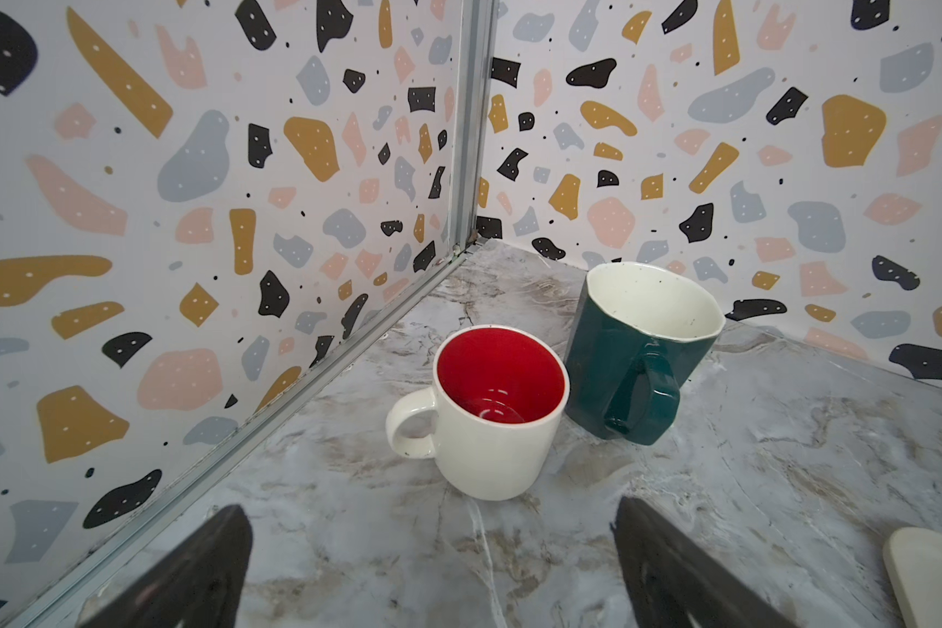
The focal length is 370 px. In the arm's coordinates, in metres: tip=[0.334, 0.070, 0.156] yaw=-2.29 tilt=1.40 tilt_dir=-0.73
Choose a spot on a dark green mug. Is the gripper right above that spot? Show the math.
Dark green mug: at (658, 346)
Spot straight below the gripper: below the picture
Error right in the picture ≈ 0.132 m
Error up in the picture ≈ 0.115 m
Picture right, in the arm's axes = (cos(yaw), sin(yaw)) = (cos(-2.29), sin(-2.29)) = (-0.659, -0.752)
Picture up, in the arm's axes = (-sin(yaw), cos(yaw)) = (0.752, -0.659)
Move = error right × picture right + error up × picture up = 0.132 × (-0.659, -0.752) + 0.115 × (0.752, -0.659) = (-0.001, -0.175) m
Target = tip + move = (0.334, 0.070) + (-0.001, -0.175) = (0.333, -0.105) m
Length of the move = √((-0.001)² + (-0.175)²) = 0.175 m
Lined up (within 0.02 m)? 0.175 ≥ 0.02, so no
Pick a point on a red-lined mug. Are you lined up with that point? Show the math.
Red-lined mug: at (498, 393)
Spot straight below the gripper: below the picture
Error right in the picture ≈ 0.056 m
Error up in the picture ≈ 0.149 m
Picture right, in the arm's axes = (cos(yaw), sin(yaw)) = (cos(-2.29), sin(-2.29)) = (-0.659, -0.752)
Picture up, in the arm's axes = (-sin(yaw), cos(yaw)) = (0.752, -0.659)
Move = error right × picture right + error up × picture up = 0.056 × (-0.659, -0.752) + 0.149 × (0.752, -0.659) = (0.075, -0.140) m
Target = tip + move = (0.334, 0.070) + (0.075, -0.140) = (0.409, -0.070) m
Length of the move = √(0.075² + (-0.140)²) = 0.159 m
Lined up (within 0.02 m)? 0.159 ≥ 0.02, so no
